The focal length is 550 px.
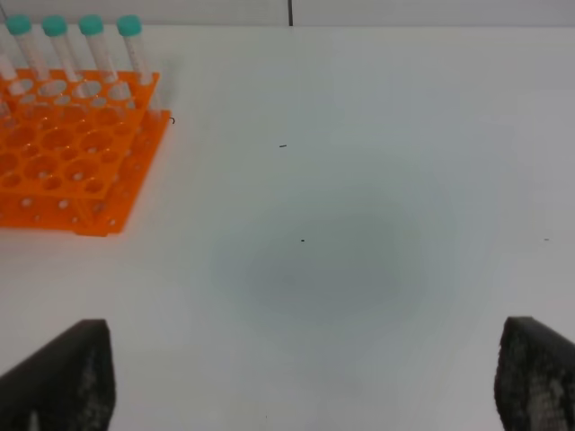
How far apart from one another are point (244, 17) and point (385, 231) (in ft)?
1.160

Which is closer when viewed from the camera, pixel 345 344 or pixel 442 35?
pixel 345 344

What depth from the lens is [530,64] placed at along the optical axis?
60.6 cm

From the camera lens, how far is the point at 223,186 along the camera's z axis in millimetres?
513

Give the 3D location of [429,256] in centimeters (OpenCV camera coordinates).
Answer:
(11.6, 3.3, 45.2)

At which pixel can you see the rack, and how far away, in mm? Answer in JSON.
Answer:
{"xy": [62, 171], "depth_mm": 454}

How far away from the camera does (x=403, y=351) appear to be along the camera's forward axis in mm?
400

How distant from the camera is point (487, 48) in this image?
629 mm

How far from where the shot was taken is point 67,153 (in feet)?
1.548

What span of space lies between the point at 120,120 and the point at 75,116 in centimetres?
4.8

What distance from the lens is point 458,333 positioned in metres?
0.407

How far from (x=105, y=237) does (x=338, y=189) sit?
211 millimetres

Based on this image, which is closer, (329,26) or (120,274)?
(120,274)

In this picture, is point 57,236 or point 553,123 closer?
point 57,236

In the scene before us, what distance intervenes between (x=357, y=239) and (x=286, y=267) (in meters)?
0.066

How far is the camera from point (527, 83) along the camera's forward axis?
585mm

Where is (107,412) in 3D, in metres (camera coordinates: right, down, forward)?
(-0.040, 0.043, 0.121)

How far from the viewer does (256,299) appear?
1.423 ft
